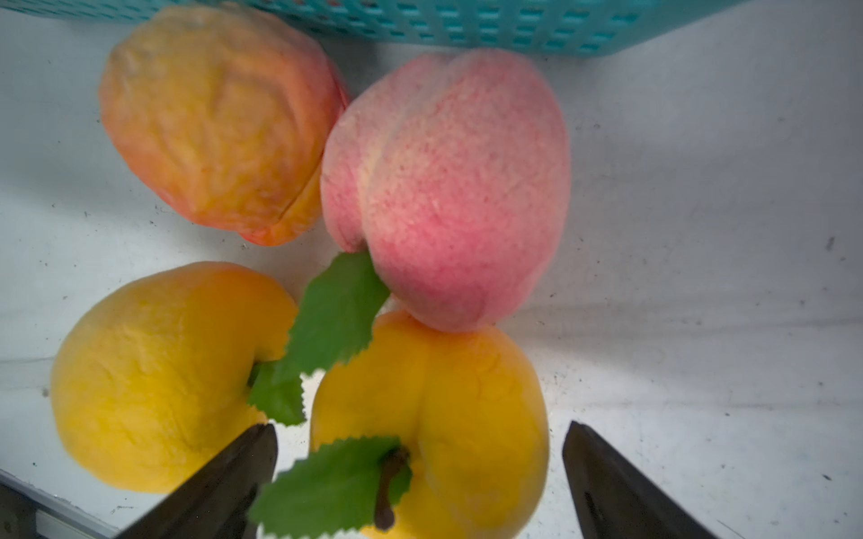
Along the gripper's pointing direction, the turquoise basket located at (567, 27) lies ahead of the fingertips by 4.5 cm.
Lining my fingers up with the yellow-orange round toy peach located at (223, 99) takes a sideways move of 5.4 cm left.
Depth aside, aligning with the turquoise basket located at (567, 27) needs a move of 4.2 cm right and 10.7 cm up.
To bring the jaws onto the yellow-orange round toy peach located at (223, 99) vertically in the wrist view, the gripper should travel 9.0 cm up.
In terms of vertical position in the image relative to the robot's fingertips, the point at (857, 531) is further down.
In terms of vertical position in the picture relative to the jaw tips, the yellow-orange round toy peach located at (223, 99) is further up.
